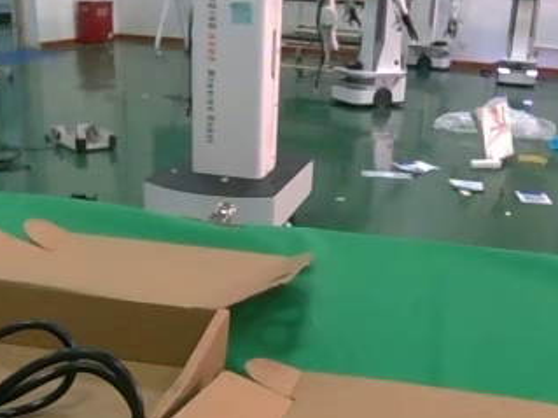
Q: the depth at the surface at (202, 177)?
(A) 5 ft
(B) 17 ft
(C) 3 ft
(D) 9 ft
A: D
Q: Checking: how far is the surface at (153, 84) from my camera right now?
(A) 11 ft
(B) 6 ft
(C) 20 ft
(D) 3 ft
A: C
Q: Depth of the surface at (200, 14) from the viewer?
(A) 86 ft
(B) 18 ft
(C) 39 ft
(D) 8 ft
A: D
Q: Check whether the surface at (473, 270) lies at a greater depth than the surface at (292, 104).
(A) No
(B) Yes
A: A
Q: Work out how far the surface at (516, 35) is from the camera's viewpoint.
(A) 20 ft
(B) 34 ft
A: A
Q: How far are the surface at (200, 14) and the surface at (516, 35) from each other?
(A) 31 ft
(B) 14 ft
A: B
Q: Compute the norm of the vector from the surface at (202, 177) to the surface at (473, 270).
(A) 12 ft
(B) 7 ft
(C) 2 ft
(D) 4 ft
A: B
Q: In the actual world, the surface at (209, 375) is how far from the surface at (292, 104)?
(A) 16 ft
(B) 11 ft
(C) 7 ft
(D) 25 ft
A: A
